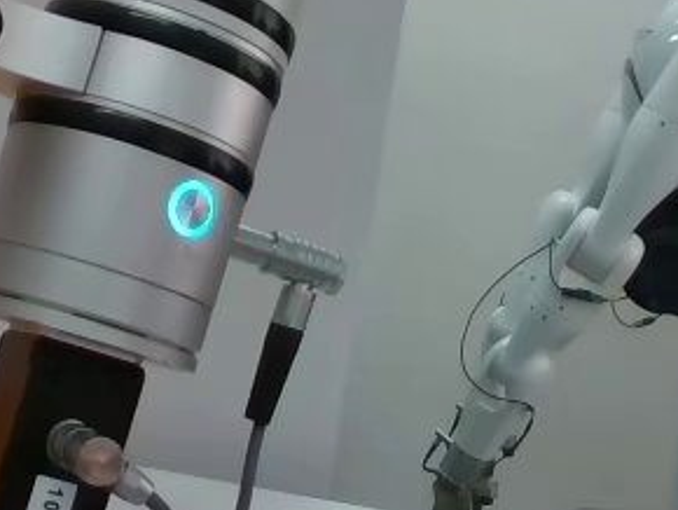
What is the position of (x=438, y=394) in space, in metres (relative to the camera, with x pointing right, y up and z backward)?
(0.199, -0.280, -2.851)

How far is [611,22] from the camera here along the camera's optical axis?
2.759m

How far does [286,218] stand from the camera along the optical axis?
787 millimetres

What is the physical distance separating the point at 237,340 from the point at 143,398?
0.063 meters

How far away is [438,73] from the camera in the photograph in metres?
2.796

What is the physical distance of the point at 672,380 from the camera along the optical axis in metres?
2.751

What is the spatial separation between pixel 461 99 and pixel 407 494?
2.621ft

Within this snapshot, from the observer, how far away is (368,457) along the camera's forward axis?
2.875 meters

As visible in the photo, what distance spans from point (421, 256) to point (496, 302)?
0.735 m

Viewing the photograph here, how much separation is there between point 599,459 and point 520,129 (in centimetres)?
66.0

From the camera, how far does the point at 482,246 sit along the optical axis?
2817 mm

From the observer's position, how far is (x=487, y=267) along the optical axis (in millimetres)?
2820

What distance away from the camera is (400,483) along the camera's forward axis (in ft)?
9.414

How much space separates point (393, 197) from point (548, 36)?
429 millimetres

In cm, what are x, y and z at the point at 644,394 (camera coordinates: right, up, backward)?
(58.8, -26.9, -275.9)

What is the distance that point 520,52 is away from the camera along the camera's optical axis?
2777 millimetres

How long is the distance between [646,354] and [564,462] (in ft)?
0.859

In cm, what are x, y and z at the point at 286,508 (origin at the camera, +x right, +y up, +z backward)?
(-2.7, -13.3, -74.0)
